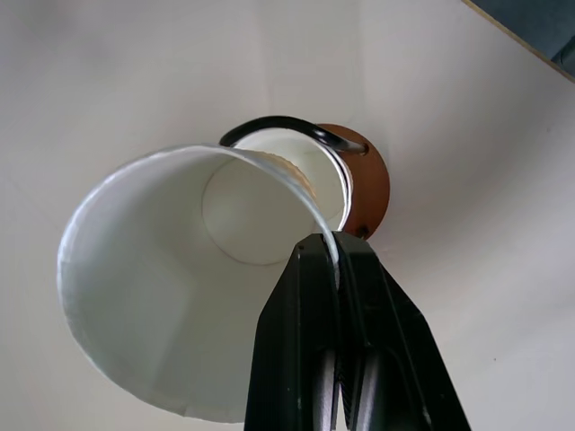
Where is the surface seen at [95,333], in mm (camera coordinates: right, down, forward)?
(-49, 30, 88)

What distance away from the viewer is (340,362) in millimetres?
63

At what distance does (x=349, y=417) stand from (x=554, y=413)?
314mm

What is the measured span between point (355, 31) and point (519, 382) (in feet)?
1.001

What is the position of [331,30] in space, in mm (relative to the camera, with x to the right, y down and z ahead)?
(33, -140, 265)

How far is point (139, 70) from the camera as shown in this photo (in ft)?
1.011

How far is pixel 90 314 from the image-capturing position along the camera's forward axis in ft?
0.291

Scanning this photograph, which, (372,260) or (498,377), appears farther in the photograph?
(498,377)

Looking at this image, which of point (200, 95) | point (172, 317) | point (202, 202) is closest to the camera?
point (172, 317)

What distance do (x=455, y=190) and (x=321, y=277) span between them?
9.03 inches

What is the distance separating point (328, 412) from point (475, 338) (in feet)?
0.901

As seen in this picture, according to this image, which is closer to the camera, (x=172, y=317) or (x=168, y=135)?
(x=172, y=317)

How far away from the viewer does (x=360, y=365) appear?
0.061 meters

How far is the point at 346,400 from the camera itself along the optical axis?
0.068m

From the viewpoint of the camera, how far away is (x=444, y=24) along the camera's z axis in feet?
0.801

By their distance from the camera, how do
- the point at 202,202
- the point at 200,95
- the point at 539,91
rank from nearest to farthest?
1. the point at 202,202
2. the point at 539,91
3. the point at 200,95

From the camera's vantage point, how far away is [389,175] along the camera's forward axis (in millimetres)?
275

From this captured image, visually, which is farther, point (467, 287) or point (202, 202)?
point (467, 287)

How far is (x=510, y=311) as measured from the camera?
273mm

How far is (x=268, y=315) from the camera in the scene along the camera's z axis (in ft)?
0.219

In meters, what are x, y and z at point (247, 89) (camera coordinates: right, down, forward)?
(-0.034, -0.105, 0.289)

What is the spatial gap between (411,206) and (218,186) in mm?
172

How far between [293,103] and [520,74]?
16.2cm
